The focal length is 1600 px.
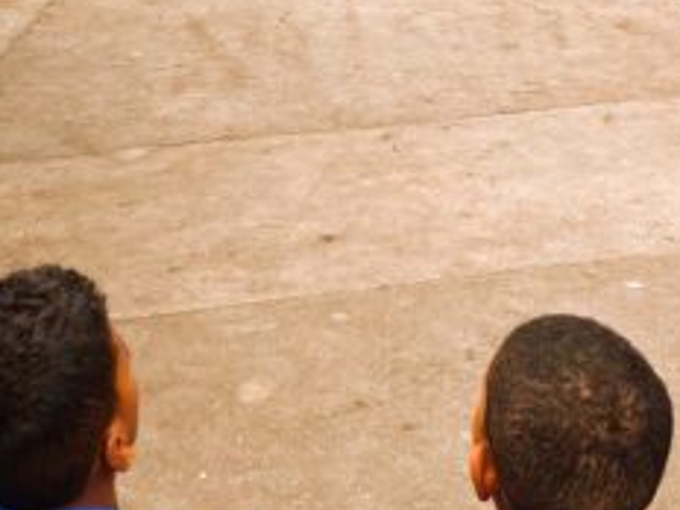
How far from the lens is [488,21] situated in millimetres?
4802

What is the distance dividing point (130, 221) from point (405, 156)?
2.28 feet

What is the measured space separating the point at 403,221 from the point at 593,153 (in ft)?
1.94

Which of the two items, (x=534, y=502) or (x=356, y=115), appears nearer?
(x=534, y=502)

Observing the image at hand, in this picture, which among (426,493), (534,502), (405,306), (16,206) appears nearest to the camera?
(534,502)

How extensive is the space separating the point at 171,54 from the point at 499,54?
3.11ft

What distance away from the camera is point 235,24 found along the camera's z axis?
4.86m

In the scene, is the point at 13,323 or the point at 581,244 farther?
the point at 581,244

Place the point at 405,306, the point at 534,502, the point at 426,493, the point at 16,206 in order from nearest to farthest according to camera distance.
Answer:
1. the point at 534,502
2. the point at 426,493
3. the point at 405,306
4. the point at 16,206

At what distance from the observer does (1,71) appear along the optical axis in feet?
14.9

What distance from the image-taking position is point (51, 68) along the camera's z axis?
179 inches

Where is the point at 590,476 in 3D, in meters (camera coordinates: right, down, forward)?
(0.21, 0.18, 1.35)

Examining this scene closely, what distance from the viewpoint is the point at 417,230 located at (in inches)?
134

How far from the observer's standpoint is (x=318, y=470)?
8.46 feet

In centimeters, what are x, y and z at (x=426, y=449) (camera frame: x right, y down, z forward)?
(14, 31, 261)

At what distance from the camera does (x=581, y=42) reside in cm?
458

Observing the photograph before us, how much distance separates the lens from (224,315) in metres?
3.08

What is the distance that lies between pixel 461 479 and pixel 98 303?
110 centimetres

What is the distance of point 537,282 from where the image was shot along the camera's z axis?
315cm

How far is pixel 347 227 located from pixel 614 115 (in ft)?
3.05

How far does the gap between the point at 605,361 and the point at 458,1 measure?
3.76 metres

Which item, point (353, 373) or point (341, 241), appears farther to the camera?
point (341, 241)

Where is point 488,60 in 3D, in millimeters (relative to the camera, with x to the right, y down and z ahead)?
(418, -550, 4464)
